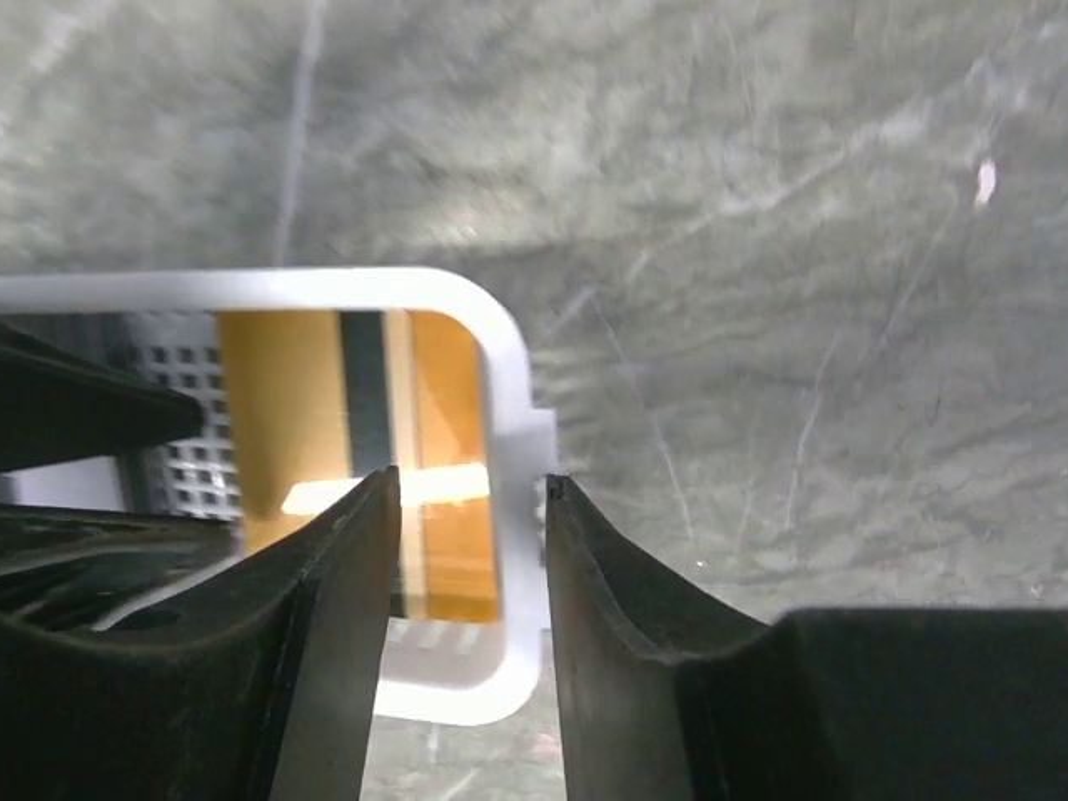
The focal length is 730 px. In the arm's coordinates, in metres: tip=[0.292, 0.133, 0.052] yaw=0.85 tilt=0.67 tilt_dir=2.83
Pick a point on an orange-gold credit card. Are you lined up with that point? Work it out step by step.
Orange-gold credit card: at (349, 382)
Spot straight below the gripper: (496, 458)
Error right in the picture ~ -0.041 m
Error up in the picture ~ 0.013 m
Picture right, in the arm's axes = (cos(yaw), sin(yaw)) = (cos(0.85), sin(0.85)) = (0.660, 0.751)
Picture up, in the arm's axes = (-sin(yaw), cos(yaw)) = (-0.751, 0.660)
Move = error right * picture right + error up * picture up = -0.041 * (0.660, 0.751) + 0.013 * (-0.751, 0.660) = (-0.037, -0.022) m
Goal = tip + move = (0.292, 0.133) + (-0.037, -0.022) = (0.255, 0.111) m
Length of the move = sqrt((-0.037)**2 + (-0.022)**2) = 0.043 m
Lined up (within 0.02 m)? 0.043 >= 0.02, so no
